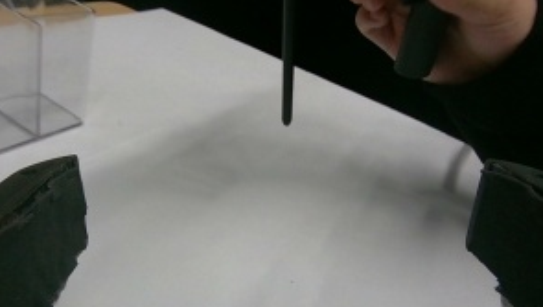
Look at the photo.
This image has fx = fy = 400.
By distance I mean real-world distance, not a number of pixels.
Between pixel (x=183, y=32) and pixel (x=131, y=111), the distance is 25.5 centimeters.
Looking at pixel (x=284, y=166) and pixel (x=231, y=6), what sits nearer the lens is pixel (x=284, y=166).
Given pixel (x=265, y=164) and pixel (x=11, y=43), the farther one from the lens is pixel (x=265, y=164).
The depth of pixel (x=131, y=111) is 33.0 centimeters.
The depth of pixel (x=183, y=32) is 54.7 centimeters.
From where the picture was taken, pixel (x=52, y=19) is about 22.2 centimeters away.
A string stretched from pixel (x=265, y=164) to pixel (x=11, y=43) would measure 19.6 centimeters.
